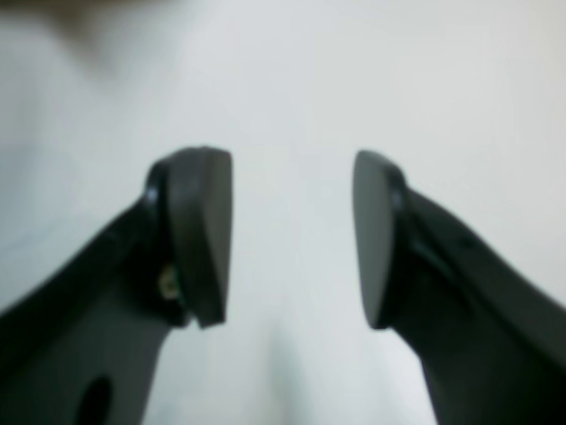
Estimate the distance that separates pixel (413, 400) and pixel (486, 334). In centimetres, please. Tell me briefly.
About 19.0 cm apart.
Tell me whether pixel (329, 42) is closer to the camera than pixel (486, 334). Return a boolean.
False
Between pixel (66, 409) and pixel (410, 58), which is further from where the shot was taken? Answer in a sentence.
The more distant is pixel (410, 58).
